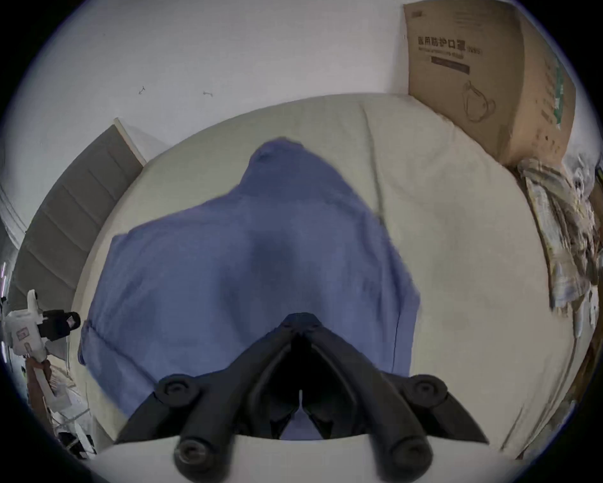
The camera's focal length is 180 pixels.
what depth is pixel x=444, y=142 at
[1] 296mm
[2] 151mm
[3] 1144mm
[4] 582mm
1
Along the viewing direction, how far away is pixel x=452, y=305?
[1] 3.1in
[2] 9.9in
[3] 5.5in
3
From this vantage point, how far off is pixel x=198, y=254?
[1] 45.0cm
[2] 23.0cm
2
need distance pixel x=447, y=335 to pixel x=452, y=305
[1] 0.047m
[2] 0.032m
2
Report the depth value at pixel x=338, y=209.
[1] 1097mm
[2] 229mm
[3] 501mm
2
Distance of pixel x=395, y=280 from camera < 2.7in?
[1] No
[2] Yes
1
